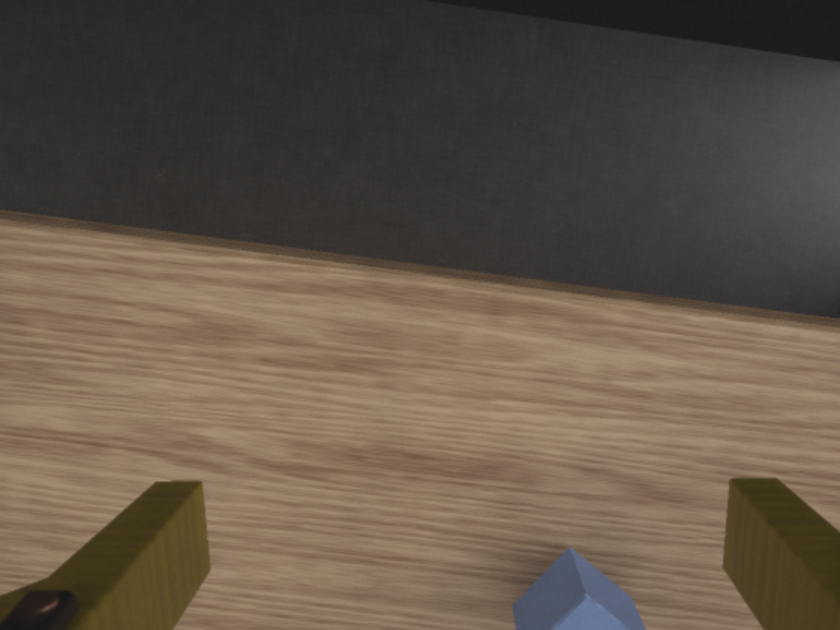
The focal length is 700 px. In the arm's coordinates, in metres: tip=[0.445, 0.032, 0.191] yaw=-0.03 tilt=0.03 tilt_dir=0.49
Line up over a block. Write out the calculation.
Block: pixel (579, 626)
Spot straight below the gripper: (455, 370)
Gap right in the picture: about 0.039 m
Gap up in the picture: about -0.078 m
Picture right, in the arm's axes = (cos(yaw), sin(yaw)) = (cos(-0.03), sin(-0.03)) = (1.000, -0.030)
Picture up, in the arm's axes = (-sin(yaw), cos(yaw)) = (0.030, 1.000)
Move = gap right * picture right + gap up * picture up = 0.039 * (1.000, -0.030) + (-0.078) * (0.030, 1.000) = (0.037, -0.079) m
New position = tip + move = (0.445, 0.032) + (0.037, -0.079) = (0.482, -0.047) m
Length of the move = sqrt(0.037^2 + (-0.079)^2) = 0.087 m
Already lined up (within 0.02 m)? 0.087 >= 0.02, so no
